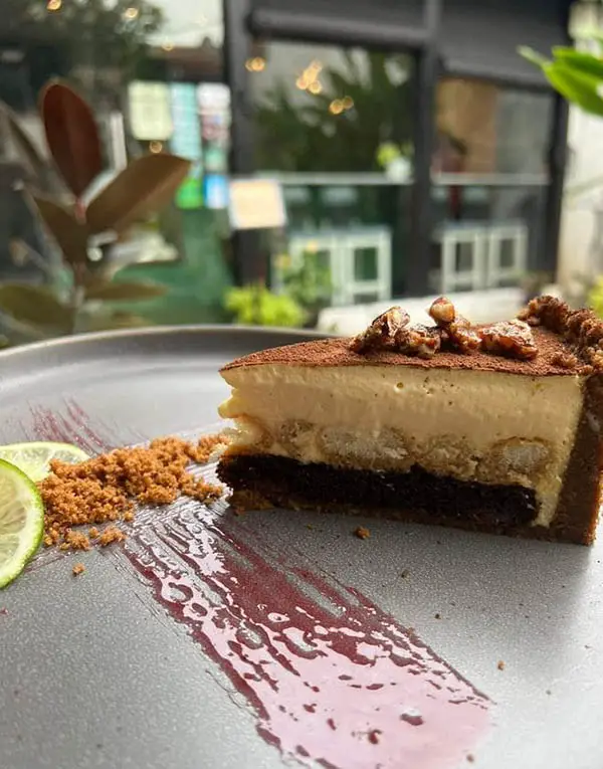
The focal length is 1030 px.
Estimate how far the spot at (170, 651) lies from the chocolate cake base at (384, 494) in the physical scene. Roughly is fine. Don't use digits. eight centimetres
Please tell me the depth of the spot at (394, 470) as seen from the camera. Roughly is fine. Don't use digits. twenty-nine centimetres
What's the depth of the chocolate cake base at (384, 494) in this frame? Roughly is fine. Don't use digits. twenty-nine centimetres
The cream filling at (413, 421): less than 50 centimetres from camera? yes
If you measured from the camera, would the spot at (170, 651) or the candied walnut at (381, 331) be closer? the spot at (170, 651)
